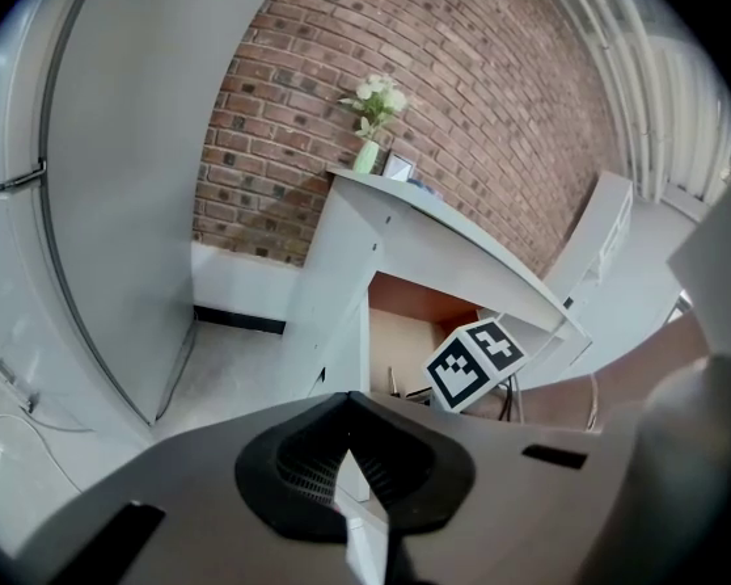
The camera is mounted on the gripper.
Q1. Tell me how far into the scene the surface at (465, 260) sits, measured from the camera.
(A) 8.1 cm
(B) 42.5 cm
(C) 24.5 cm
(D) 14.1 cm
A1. C

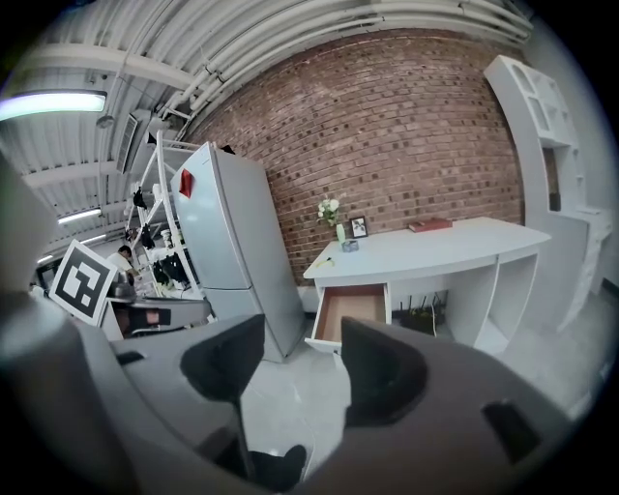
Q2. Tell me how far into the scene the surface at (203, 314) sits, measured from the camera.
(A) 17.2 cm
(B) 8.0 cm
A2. A

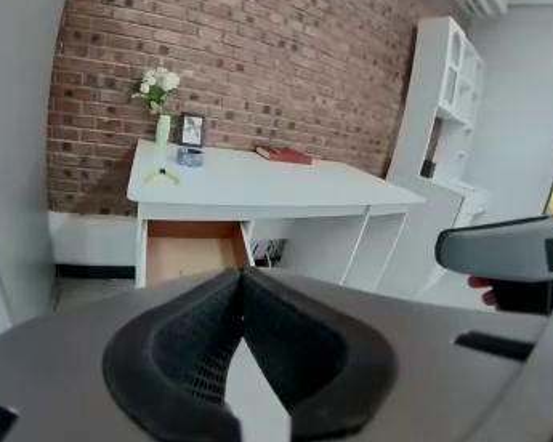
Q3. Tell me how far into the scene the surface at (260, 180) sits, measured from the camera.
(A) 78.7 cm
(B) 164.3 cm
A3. A

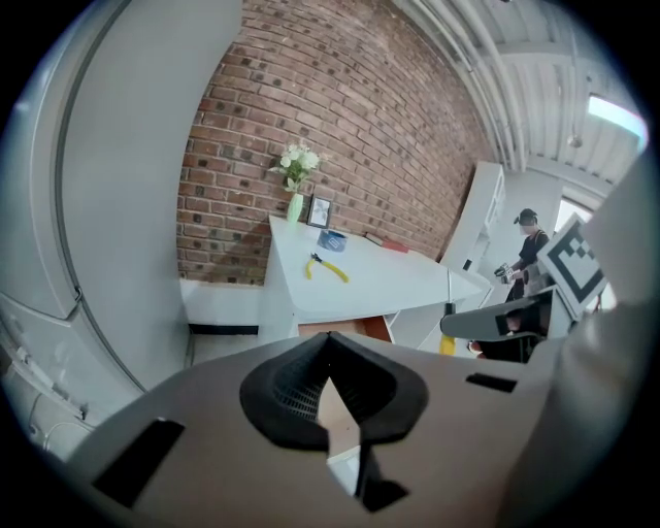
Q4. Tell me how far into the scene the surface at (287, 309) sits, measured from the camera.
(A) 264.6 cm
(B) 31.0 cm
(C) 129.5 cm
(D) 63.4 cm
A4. B

